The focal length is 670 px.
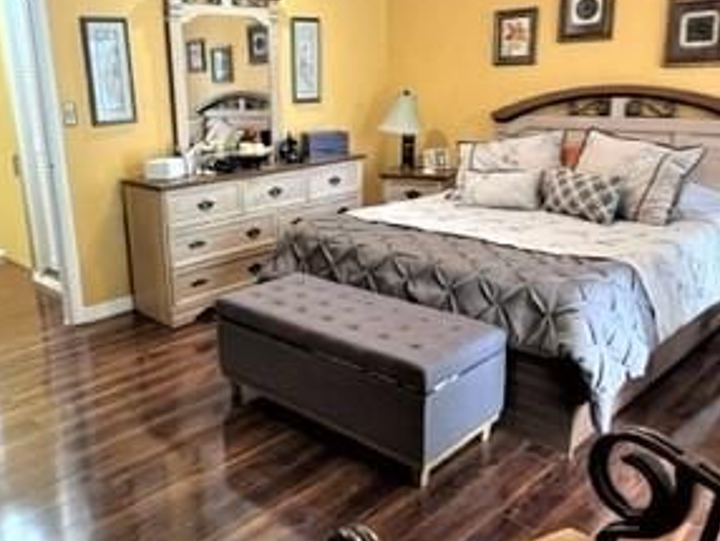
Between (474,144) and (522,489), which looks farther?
(474,144)

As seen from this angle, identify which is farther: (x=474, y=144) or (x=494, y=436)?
(x=474, y=144)

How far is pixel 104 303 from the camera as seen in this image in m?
3.91

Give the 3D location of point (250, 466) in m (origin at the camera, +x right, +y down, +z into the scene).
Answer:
(-0.42, 0.72, 2.44)

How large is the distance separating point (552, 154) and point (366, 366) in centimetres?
229

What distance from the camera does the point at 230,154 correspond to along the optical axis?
4276 millimetres

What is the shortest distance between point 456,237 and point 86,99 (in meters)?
2.21

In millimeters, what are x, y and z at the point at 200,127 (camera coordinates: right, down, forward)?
(-1068, -942, 4208)

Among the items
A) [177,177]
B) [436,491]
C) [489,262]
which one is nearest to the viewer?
[436,491]

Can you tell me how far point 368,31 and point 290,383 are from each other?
3501 millimetres

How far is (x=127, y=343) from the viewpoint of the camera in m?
3.56

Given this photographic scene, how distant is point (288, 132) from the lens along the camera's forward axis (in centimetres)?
474

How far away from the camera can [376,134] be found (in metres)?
5.46

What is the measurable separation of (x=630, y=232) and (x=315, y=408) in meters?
1.73

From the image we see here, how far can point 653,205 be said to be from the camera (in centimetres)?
347

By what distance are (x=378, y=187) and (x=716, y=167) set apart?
2.38 meters

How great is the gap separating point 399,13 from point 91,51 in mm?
2572

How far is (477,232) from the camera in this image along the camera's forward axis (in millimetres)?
3265

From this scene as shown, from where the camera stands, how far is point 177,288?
12.3 feet

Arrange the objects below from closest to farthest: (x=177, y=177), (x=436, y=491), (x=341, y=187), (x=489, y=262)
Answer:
(x=436, y=491)
(x=489, y=262)
(x=177, y=177)
(x=341, y=187)

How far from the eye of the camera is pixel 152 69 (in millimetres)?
3916

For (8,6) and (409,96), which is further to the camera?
(409,96)

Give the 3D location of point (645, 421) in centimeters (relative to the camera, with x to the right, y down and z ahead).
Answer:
(112, 60, 290)
